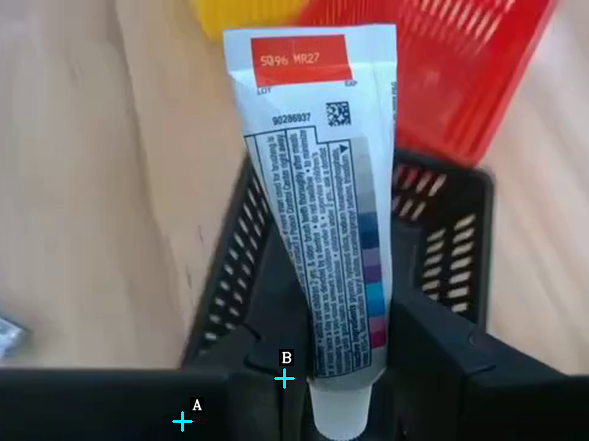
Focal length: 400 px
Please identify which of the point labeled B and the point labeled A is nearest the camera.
the point labeled A

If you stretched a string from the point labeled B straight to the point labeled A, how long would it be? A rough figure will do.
3cm

